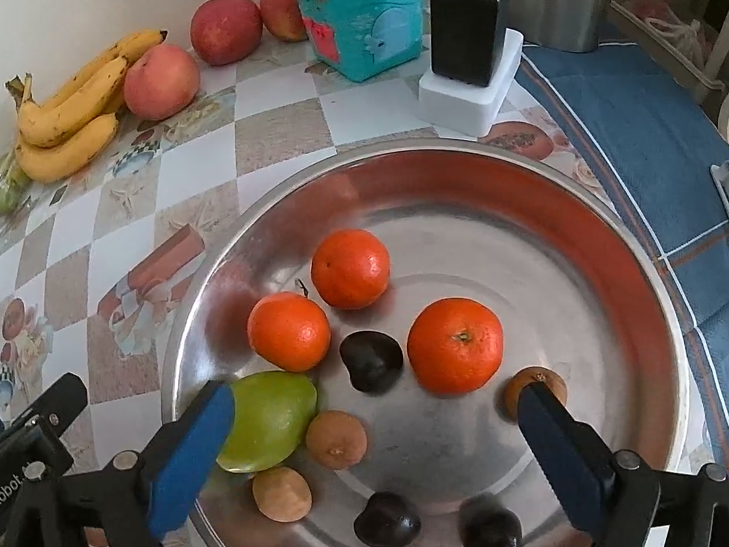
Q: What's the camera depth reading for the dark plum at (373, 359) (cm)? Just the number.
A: 14.4
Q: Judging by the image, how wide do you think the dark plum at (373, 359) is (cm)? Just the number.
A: 2.4
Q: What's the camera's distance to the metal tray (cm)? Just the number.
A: 17.9
